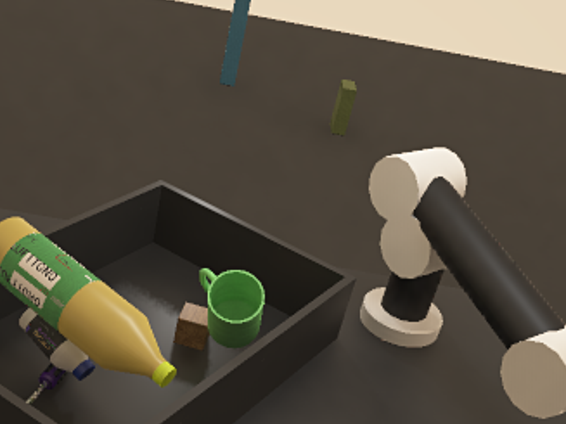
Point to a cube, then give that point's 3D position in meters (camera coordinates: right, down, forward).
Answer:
(192, 326), at (-0.137, 0.173, 1.340)

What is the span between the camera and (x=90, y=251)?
4.768 feet

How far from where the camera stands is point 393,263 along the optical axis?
1462 mm

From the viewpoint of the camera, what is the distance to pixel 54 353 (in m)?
1.179

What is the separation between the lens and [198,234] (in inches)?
61.06

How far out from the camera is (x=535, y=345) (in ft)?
3.798

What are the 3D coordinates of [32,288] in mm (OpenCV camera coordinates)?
(-327, 98, 1135)

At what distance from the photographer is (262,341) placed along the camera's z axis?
1.212 meters

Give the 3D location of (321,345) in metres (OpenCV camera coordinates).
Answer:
(0.060, 0.213, 1.416)

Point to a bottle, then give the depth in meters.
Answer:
(73, 300), 1.116 meters

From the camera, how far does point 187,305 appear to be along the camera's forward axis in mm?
1373

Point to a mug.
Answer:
(232,303)

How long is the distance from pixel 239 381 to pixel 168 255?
1.495 ft

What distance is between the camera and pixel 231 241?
1517 mm
